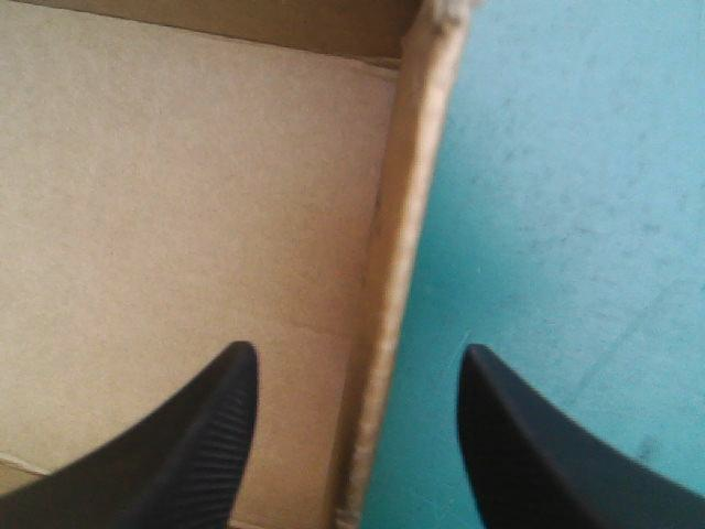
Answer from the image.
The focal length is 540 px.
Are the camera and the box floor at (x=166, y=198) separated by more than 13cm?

Yep

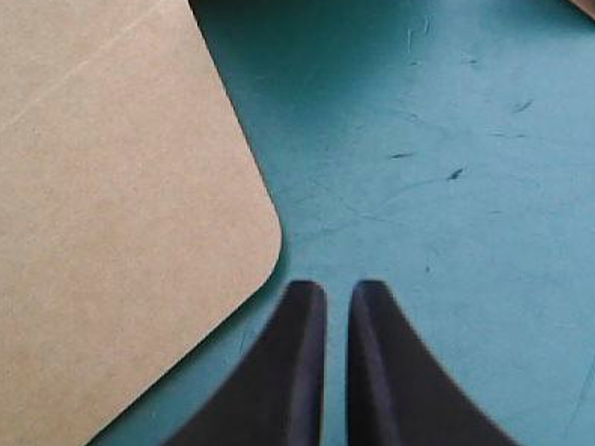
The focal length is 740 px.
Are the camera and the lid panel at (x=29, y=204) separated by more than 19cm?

Yep

